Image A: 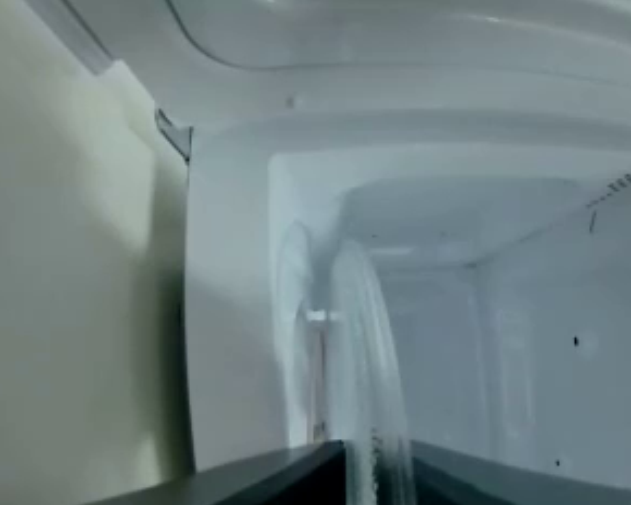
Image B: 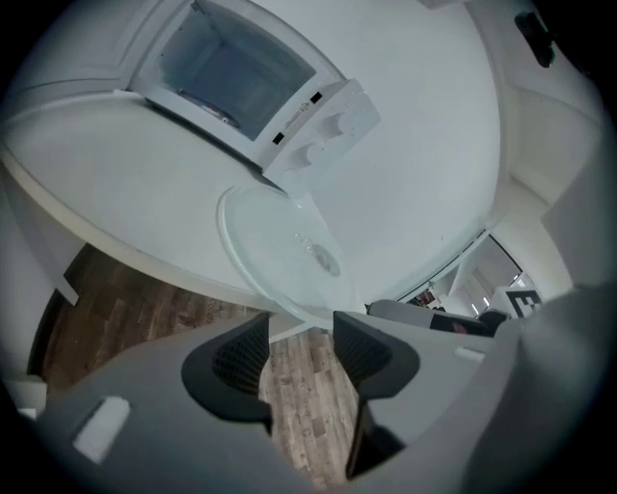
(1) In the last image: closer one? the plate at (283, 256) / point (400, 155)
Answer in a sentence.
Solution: In the comparison between the plate at (283, 256) and point (400, 155), the closer to the camera is the plate at (283, 256).
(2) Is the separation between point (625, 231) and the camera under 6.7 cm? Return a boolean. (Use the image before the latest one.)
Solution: False
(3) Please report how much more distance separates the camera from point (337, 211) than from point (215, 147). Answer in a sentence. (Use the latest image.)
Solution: How much farther point (337, 211) is than point (215, 147) from the camera: 54.7 cm.
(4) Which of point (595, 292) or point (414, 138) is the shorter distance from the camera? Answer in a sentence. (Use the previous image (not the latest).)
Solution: When point (595, 292) and point (414, 138) are compared by distance to the camera, the closer is point (414, 138).
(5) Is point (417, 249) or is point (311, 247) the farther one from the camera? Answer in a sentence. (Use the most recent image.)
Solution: Of point (417, 249) and point (311, 247), the camera is farther from point (417, 249).
